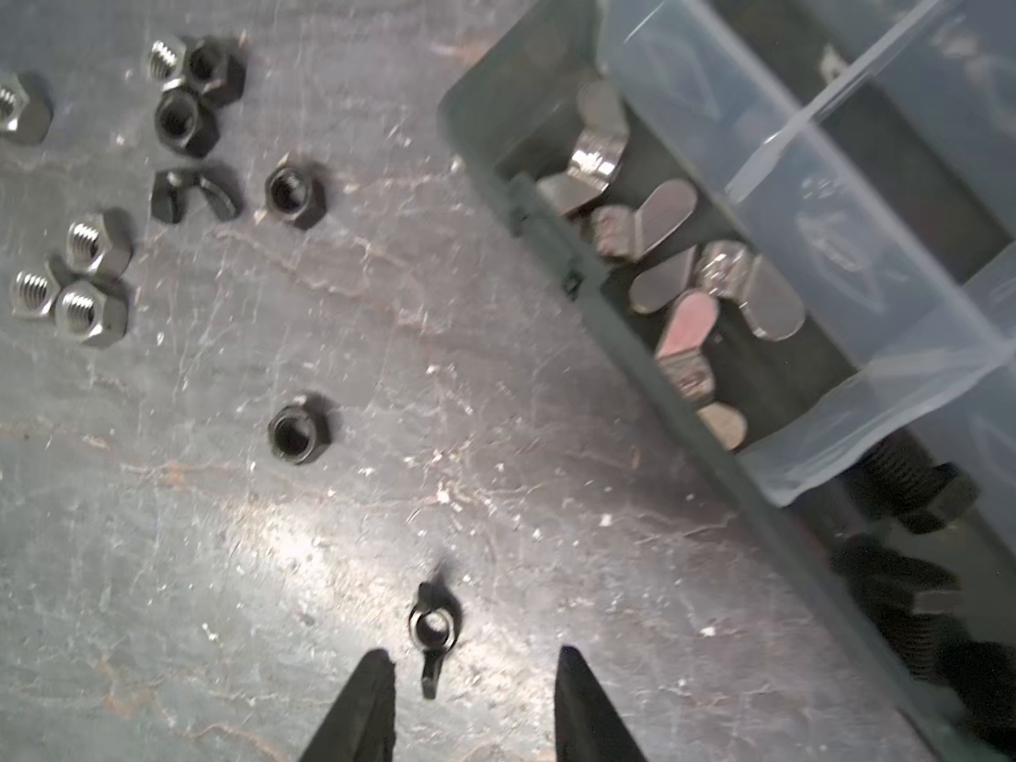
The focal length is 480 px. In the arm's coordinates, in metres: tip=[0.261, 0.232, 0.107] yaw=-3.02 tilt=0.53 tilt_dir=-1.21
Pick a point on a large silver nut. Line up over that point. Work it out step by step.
Large silver nut: pixel (98, 245)
Where the gripper would land: (511, 565)
Error right in the picture ≈ -0.183 m
Error up in the picture ≈ 0.124 m
Picture right, in the arm's axes = (cos(yaw), sin(yaw)) = (cos(-3.02), sin(-3.02)) = (-0.993, -0.121)
Picture up, in the arm's axes = (-sin(yaw), cos(yaw)) = (0.121, -0.993)
Move = error right × picture right + error up × picture up = -0.183 × (-0.993, -0.121) + 0.124 × (0.121, -0.993) = (0.197, -0.101) m
New position = tip + move = (0.261, 0.232) + (0.197, -0.101) = (0.458, 0.131) m
Distance to move = √(0.197² + (-0.101)²) = 0.221 m
Lined up before moving (within 0.02 m)? 0.221 ≥ 0.02, so no
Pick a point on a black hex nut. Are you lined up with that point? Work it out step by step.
Black hex nut: pixel (212, 73)
Where the gripper would land: (511, 565)
Error right in the picture ≈ -0.130 m
Error up in the picture ≈ 0.192 m
Picture right, in the arm's axes = (cos(yaw), sin(yaw)) = (cos(-3.02), sin(-3.02)) = (-0.993, -0.121)
Picture up, in the arm's axes = (-sin(yaw), cos(yaw)) = (0.121, -0.993)
Move = error right × picture right + error up × picture up = -0.130 × (-0.993, -0.121) + 0.192 × (0.121, -0.993) = (0.152, -0.175) m
New position = tip + move = (0.261, 0.232) + (0.152, -0.175) = (0.413, 0.057) m
Distance to move = √(0.152² + (-0.175)²) = 0.232 m
Lined up (within 0.02 m)? 0.232 ≥ 0.02, so no
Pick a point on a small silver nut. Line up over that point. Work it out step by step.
Small silver nut: pixel (12, 108)
Where the gripper would land: (511, 565)
Error right in the picture ≈ -0.229 m
Error up in the picture ≈ 0.185 m
Picture right, in the arm's axes = (cos(yaw), sin(yaw)) = (cos(-3.02), sin(-3.02)) = (-0.993, -0.121)
Picture up, in the arm's axes = (-sin(yaw), cos(yaw)) = (0.121, -0.993)
Move = error right × picture right + error up × picture up = -0.229 × (-0.993, -0.121) + 0.185 × (0.121, -0.993) = (0.250, -0.156) m
New position = tip + move = (0.261, 0.232) + (0.250, -0.156) = (0.511, 0.076) m
Distance to move = √(0.250² + (-0.156)²) = 0.295 m
Lined up before moving (within 0.02 m)? 0.295 ≥ 0.02, so no
